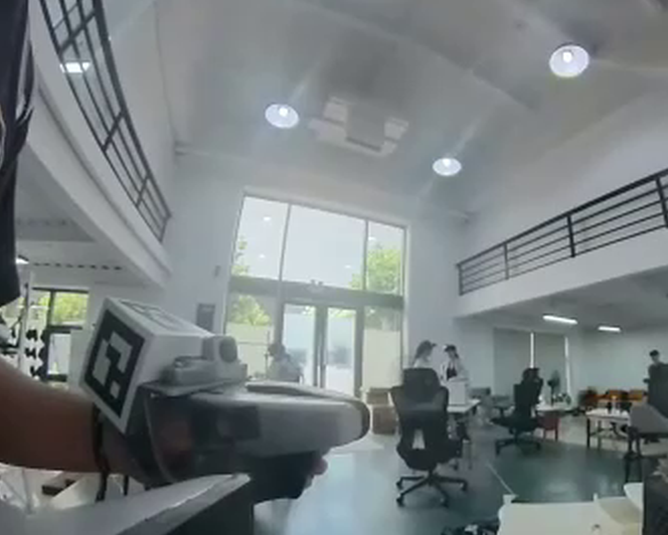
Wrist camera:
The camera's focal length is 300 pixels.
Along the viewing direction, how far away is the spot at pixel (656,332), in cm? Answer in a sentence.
The spot at pixel (656,332) sits 314.4cm from the camera.

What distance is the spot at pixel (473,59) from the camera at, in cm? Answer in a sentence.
The estimated depth of the spot at pixel (473,59) from the camera is 363.9cm.

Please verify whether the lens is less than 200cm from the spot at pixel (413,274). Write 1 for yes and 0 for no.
0

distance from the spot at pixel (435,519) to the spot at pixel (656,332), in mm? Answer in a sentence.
The spot at pixel (435,519) and the spot at pixel (656,332) are 4994mm apart.

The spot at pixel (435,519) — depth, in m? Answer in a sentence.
In camera coordinates, the spot at pixel (435,519) has a depth of 1.686m.

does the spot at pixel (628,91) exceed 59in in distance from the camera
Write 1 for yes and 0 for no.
1

